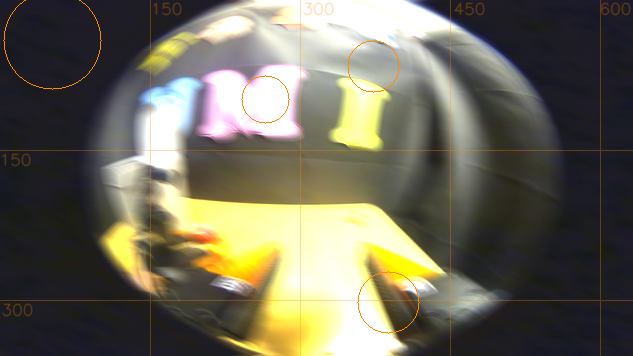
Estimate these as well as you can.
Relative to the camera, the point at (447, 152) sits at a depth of 0.499 m.
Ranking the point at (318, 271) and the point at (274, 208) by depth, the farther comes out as the point at (274, 208).
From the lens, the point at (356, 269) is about 0.333 m away.
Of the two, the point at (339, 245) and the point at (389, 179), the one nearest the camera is the point at (339, 245).
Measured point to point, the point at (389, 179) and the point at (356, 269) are 0.483 m apart.
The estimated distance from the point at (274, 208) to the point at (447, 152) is 0.796 m.
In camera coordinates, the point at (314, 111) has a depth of 0.488 m.
